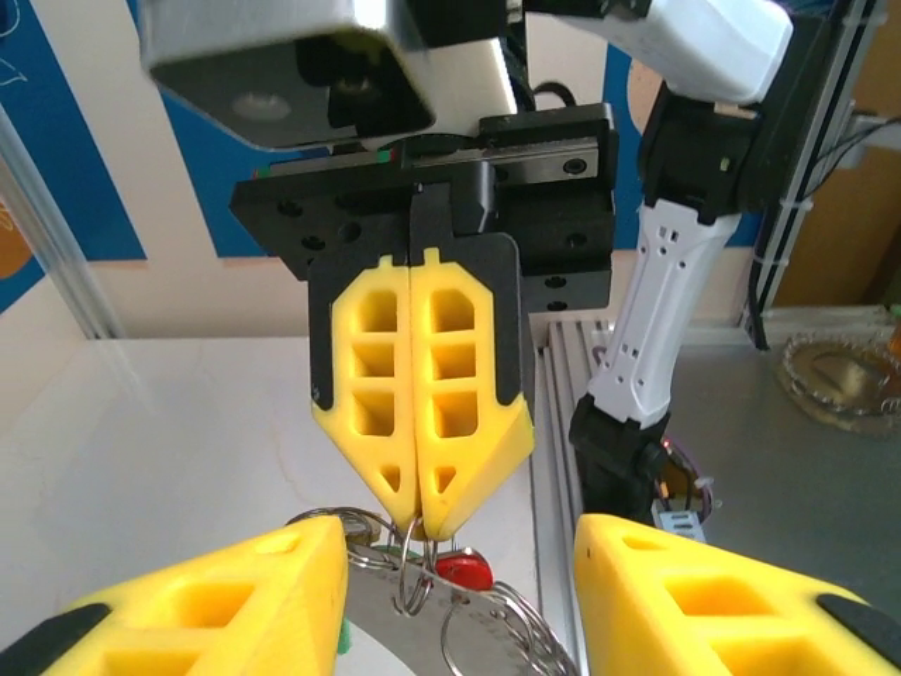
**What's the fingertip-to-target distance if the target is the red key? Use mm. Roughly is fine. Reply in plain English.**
The gap between the jaw tips and the red key is about 46 millimeters.

